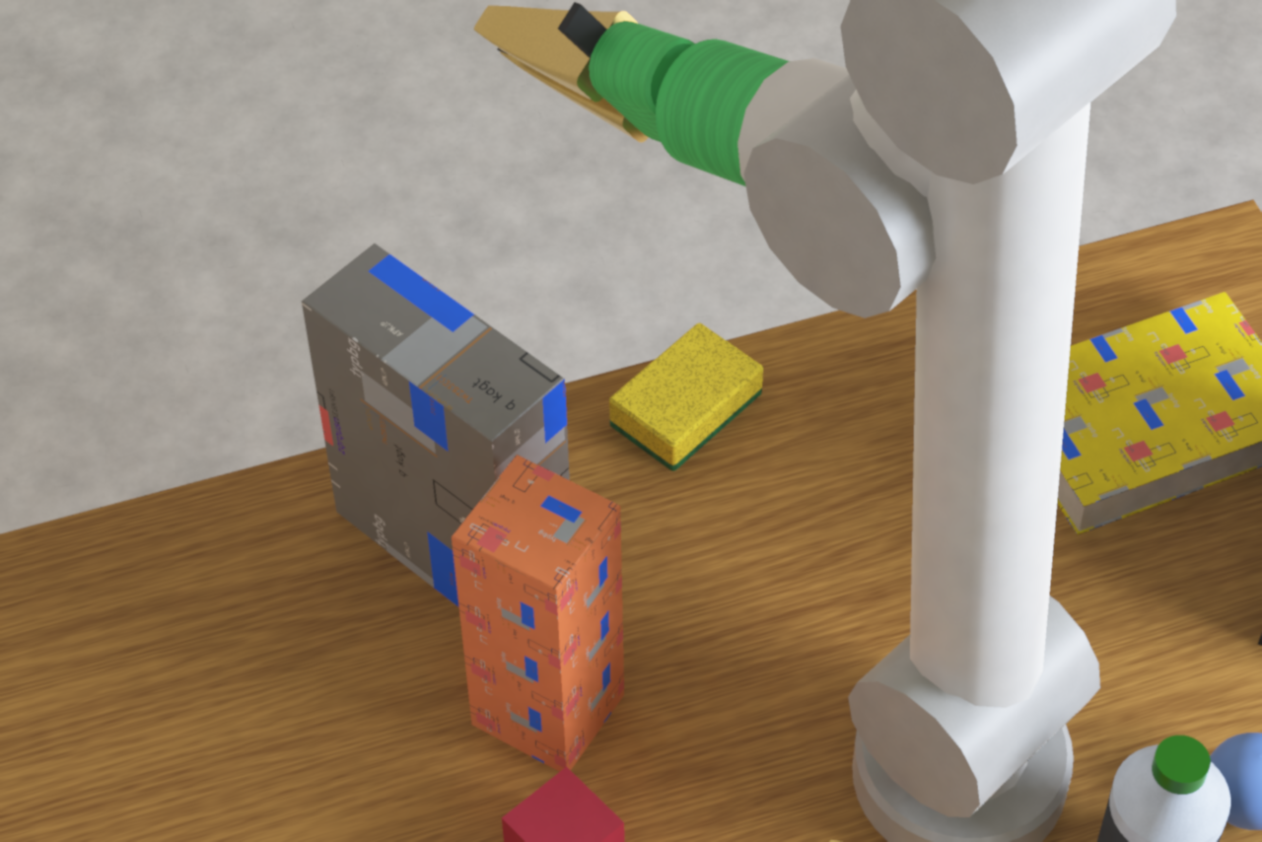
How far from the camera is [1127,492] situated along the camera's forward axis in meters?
1.687

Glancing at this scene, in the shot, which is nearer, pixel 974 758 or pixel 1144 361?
pixel 974 758

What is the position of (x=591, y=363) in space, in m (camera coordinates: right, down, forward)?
(-0.042, -0.060, 2.795)

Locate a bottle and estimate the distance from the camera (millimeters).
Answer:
(1167,796), 1456 millimeters

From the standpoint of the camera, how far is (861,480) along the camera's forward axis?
172.7cm

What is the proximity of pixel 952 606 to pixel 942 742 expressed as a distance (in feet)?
0.332

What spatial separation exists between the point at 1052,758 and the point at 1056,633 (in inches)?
4.18

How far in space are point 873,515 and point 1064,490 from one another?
4.82 inches

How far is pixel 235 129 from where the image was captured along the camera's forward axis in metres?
3.002

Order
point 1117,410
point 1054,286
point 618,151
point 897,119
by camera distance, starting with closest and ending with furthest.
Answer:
point 897,119 → point 1054,286 → point 1117,410 → point 618,151

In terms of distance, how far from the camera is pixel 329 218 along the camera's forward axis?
9.582 feet

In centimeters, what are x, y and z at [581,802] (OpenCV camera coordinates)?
(-2.9, 21.8, 153.0)

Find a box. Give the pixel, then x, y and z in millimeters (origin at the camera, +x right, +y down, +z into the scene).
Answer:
(422,408), at (-119, -7, 1521)

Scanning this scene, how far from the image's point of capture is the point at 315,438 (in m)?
2.739

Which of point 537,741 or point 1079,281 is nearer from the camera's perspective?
point 537,741

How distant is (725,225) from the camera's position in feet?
9.546

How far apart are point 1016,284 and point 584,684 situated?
17.76 inches

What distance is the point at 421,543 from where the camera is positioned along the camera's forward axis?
164.8 centimetres

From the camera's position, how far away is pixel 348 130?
3000 millimetres
